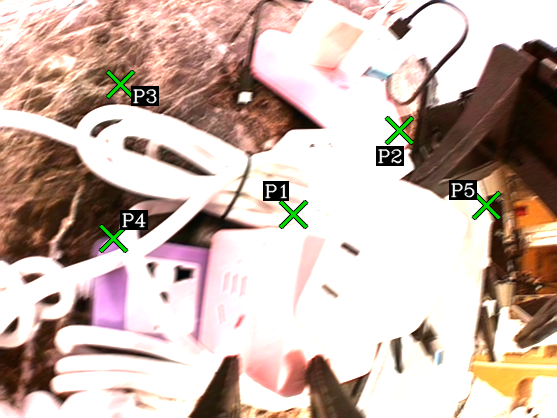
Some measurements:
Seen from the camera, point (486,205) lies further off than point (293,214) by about 22.8 in.
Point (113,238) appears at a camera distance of 4.4 in.
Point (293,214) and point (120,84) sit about 4.9 in from each other.
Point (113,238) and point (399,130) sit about 8.2 in from each other.
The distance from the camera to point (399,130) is 8.5 in.
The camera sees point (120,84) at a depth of 5.8 in.
